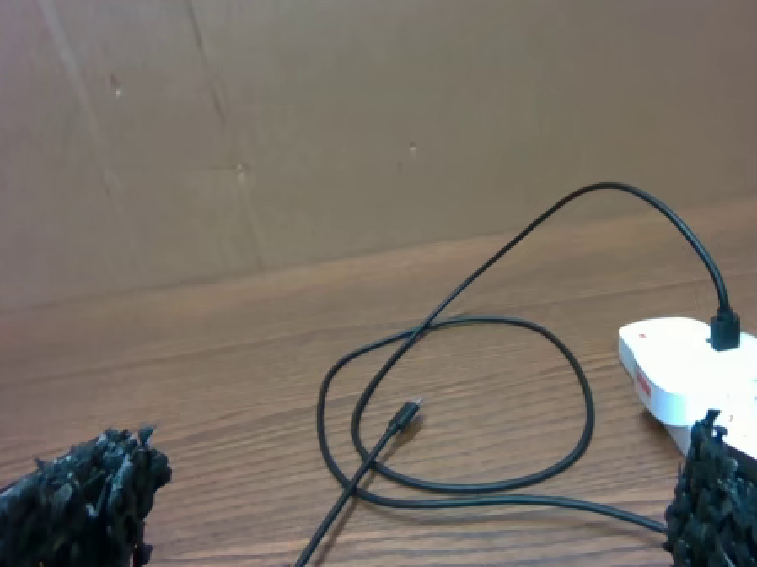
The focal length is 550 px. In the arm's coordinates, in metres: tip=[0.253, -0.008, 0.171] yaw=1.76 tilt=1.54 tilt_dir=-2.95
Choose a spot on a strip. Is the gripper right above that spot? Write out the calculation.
Strip: at (727, 388)
Spot straight below the gripper: below the image
Error right in the image ~ 0.143 m
Error up in the image ~ 0.158 m
Image right, in the arm's axes = (cos(yaw), sin(yaw)) = (cos(1.76), sin(1.76)) = (-0.188, 0.982)
Image up, in the arm's axes = (-sin(yaw), cos(yaw)) = (-0.982, -0.188)
Move = error right * image right + error up * image up = 0.143 * (-0.188, 0.982) + 0.158 * (-0.982, -0.188) = (-0.182, 0.111) m
Target = tip + move = (0.253, -0.008) + (-0.182, 0.111) = (0.071, 0.103) m
Length of the move = sqrt((-0.182)**2 + 0.111**2) = 0.213 m
Lined up (within 0.02 m)? 0.213 >= 0.02, so no
